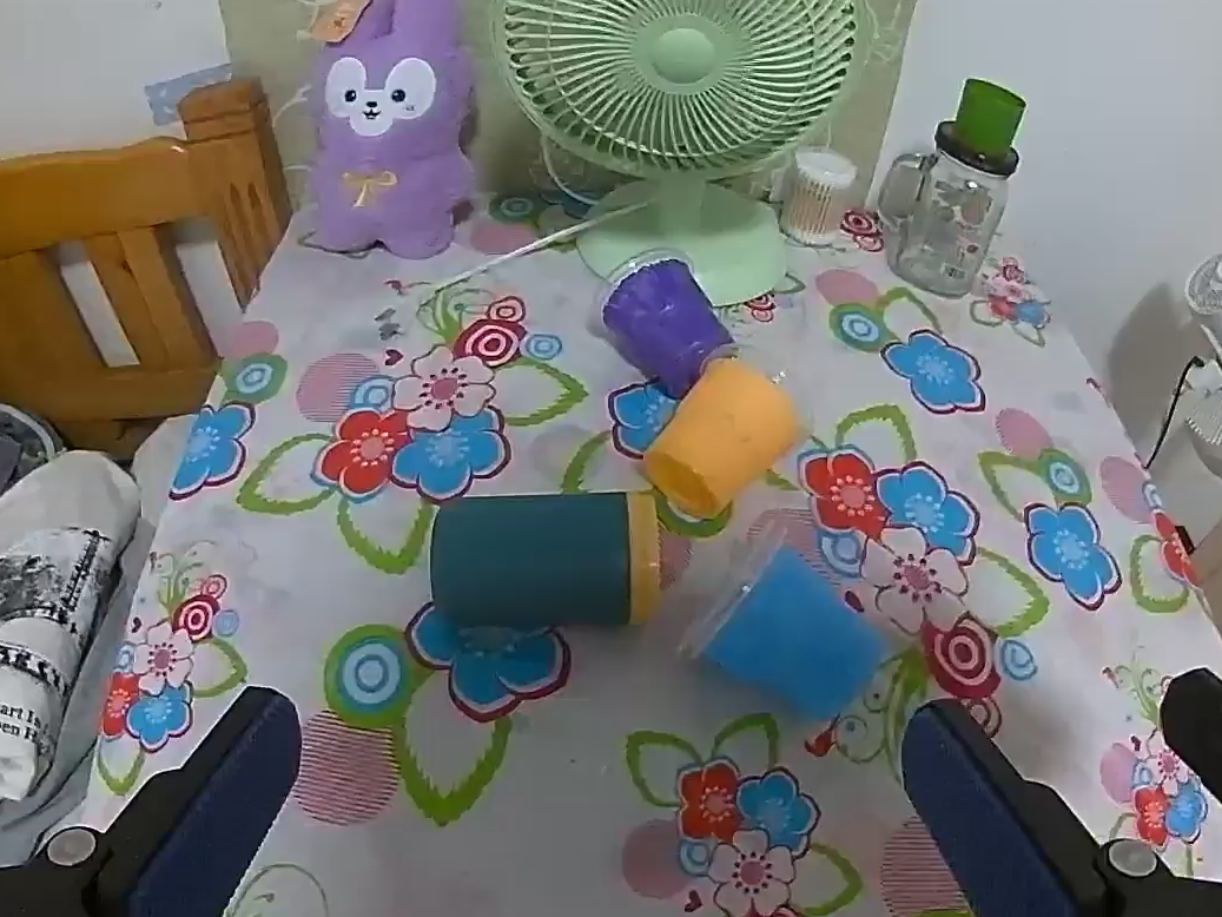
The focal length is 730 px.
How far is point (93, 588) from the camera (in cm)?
50.9
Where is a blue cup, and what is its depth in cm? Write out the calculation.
Position in the image: (783, 633)
Endpoints: (753, 685), (833, 582)
Size in pixels = √((833 - 753)² + (685 - 582)²) = 130 px
Actual size ≈ 6.1 cm
Distance = focal length × actual size / size in pixels = 730 × 6.1 / 130 = 34.3 cm
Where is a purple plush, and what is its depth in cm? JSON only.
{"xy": [390, 176], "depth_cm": 51.8}
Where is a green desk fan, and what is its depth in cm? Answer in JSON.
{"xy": [679, 11], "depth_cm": 32.9}
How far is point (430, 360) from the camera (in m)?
0.50
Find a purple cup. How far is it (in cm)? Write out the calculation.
Position in the image: (659, 320)
Endpoints: (625, 358), (698, 285)
Size in pixels = √((698 - 625)² + (358 - 285)²) = 103 px
Actual size ≈ 6.8 cm
Distance = focal length × actual size / size in pixels = 730 × 6.8 / 103 = 48.2 cm
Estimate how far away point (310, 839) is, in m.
0.30
